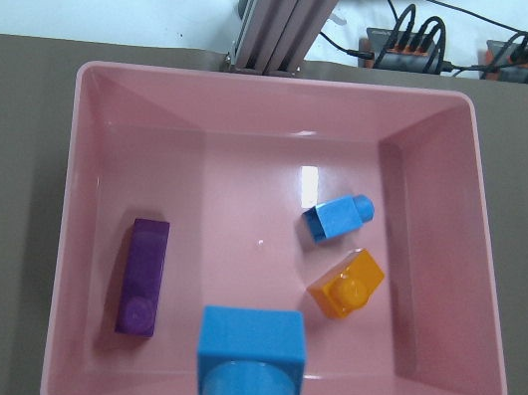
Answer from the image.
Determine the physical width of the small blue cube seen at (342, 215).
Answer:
roughly 3.1 cm
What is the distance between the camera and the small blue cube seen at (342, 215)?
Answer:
Its depth is about 42.0 cm.
